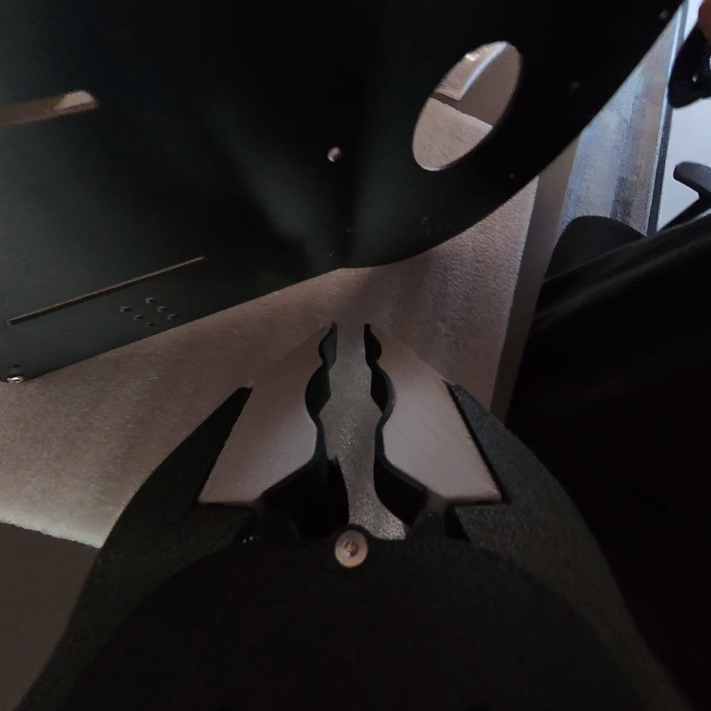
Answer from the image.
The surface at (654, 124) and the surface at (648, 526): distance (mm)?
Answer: 3065 millimeters
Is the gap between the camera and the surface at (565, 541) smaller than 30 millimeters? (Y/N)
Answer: N
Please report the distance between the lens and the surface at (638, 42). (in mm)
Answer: 105 millimeters
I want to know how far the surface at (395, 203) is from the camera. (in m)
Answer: 0.130 meters
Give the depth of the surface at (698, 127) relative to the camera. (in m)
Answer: 1.724 meters
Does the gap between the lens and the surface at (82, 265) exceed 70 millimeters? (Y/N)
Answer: Y
